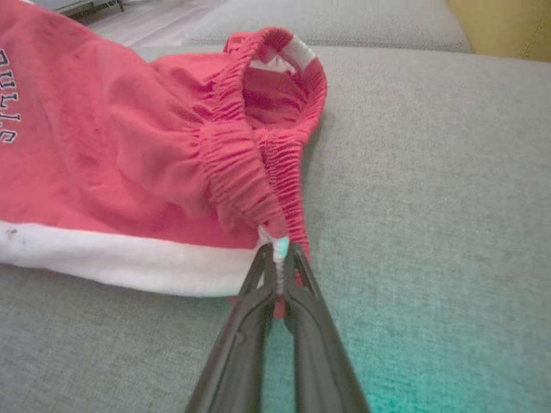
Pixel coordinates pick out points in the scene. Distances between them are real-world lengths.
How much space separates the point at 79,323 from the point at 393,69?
295 millimetres

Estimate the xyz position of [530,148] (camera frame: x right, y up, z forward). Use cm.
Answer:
(15.1, 3.5, 16.4)

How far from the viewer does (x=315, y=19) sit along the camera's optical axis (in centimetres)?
53.2

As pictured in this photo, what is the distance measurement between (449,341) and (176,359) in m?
0.100

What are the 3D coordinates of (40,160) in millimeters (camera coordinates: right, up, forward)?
(-135, 26, 162)

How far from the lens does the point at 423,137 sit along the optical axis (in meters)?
0.175

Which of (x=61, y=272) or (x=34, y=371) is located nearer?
(x=34, y=371)

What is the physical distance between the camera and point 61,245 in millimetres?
117

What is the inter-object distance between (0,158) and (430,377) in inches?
9.78

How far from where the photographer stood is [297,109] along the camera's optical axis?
19.1cm

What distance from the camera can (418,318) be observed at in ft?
0.336

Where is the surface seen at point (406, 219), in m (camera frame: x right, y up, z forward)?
(0.062, -0.006, 0.133)

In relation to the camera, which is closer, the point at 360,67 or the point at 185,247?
the point at 185,247

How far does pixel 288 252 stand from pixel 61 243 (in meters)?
0.097

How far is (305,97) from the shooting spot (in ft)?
0.642

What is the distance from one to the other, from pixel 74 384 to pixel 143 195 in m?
0.081

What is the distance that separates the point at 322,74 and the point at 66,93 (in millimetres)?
155

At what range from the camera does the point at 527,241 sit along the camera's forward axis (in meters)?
0.121

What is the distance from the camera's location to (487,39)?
0.490m

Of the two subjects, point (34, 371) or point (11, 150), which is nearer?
point (34, 371)

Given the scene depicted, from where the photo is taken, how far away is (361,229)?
5.13 inches

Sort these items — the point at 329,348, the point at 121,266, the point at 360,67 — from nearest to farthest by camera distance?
the point at 329,348 < the point at 121,266 < the point at 360,67

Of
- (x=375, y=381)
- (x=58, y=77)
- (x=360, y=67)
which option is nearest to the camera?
(x=375, y=381)
